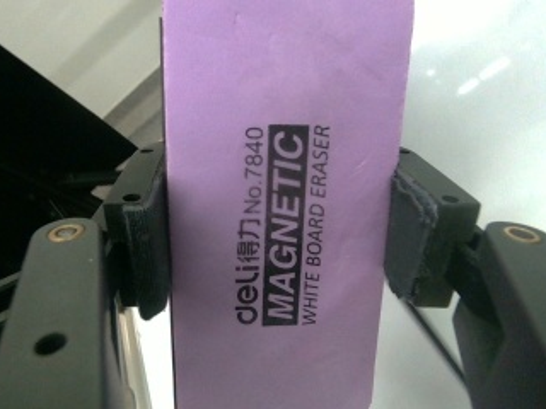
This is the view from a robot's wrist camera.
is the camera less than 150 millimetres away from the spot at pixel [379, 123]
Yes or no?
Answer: Yes
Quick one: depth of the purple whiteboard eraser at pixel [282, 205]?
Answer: About 94 millimetres
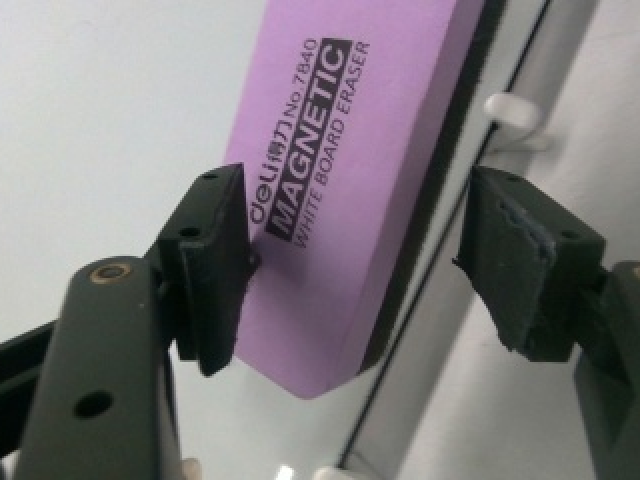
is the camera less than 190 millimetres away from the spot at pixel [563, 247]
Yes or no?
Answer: Yes
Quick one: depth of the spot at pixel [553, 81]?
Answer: About 208 millimetres
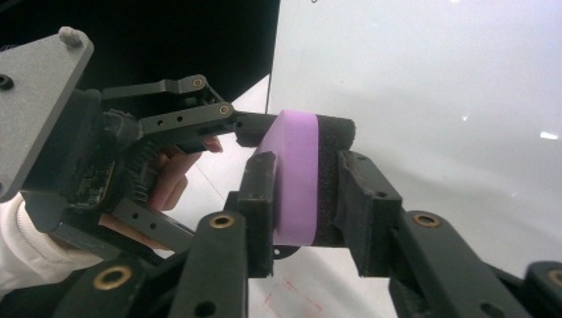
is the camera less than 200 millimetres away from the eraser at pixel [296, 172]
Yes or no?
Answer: Yes
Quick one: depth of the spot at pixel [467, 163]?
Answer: About 156 millimetres
